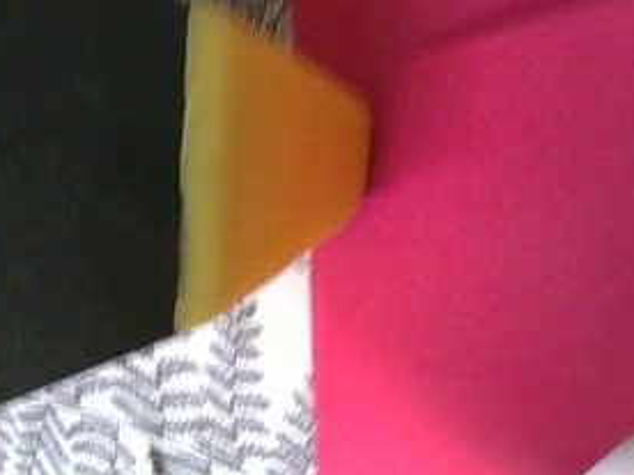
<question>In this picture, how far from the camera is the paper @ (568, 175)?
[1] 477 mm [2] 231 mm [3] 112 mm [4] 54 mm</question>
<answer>[3] 112 mm</answer>
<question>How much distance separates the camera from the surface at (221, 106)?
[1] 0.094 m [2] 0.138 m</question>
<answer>[1] 0.094 m</answer>
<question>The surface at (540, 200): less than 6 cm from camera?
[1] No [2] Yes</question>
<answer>[1] No</answer>
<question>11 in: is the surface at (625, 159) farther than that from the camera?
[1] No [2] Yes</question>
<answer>[1] No</answer>
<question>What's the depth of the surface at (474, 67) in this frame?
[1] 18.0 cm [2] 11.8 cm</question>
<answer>[2] 11.8 cm</answer>
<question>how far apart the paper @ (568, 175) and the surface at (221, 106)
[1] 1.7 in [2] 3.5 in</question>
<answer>[1] 1.7 in</answer>
